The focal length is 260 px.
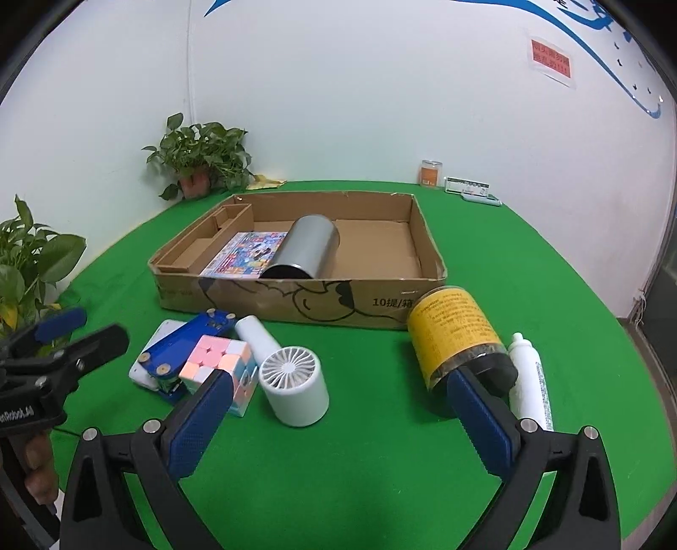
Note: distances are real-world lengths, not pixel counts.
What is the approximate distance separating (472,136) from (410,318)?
95.5cm

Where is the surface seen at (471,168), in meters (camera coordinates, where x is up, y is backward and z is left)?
(0.520, -0.895, -0.554)

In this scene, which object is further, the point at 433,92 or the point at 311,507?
the point at 433,92

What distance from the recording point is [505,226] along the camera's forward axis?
0.661 meters

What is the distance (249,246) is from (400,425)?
0.396 m

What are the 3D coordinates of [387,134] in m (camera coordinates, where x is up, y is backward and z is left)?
(0.629, -0.882, -0.195)

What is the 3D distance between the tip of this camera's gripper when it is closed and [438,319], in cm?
15.9

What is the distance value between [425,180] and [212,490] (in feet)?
3.531

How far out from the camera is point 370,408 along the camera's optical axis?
0.263 metres

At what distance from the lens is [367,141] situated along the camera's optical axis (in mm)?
916

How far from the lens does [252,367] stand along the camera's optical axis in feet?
0.904

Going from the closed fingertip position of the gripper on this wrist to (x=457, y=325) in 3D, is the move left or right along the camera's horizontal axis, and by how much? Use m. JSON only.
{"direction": "right", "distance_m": 0.114}

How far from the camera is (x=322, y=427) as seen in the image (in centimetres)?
24.8

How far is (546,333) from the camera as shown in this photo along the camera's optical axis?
1.047 ft

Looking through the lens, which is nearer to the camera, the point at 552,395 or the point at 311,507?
the point at 311,507

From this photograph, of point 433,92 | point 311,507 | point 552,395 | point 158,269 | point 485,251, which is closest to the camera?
point 311,507

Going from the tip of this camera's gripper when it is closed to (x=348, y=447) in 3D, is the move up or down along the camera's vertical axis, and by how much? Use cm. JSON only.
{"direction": "down", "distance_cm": 11.8}

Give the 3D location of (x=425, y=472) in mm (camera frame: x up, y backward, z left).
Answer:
(-175, -201, -85)

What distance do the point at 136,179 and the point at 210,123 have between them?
15.50 inches

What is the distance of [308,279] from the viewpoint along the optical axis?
1.034 feet

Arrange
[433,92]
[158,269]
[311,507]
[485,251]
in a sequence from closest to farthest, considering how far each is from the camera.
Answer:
1. [311,507]
2. [158,269]
3. [485,251]
4. [433,92]

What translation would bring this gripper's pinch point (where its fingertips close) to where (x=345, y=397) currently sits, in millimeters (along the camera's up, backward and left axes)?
(-80, -147, -7)

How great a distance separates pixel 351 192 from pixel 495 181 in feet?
2.501

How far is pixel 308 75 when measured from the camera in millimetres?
760

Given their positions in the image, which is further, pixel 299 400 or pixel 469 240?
pixel 469 240

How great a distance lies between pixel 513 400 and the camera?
0.712 feet

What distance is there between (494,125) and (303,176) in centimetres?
85.7
